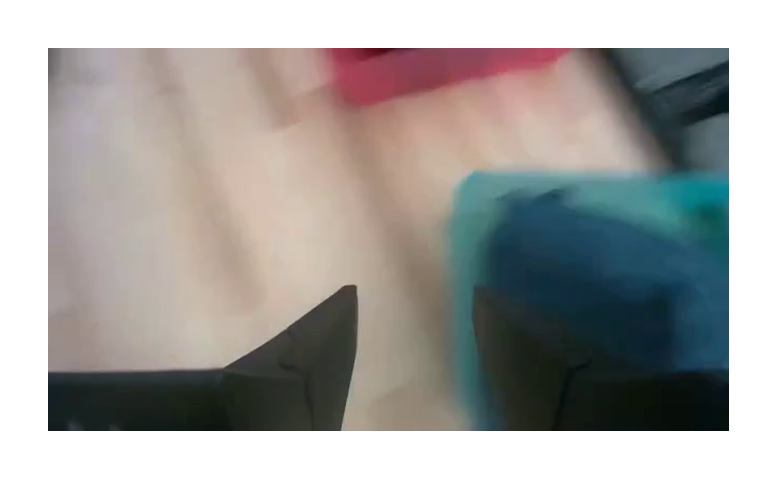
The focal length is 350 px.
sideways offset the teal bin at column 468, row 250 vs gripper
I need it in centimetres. right: 4.9
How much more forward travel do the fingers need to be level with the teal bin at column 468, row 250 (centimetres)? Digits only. 13.8
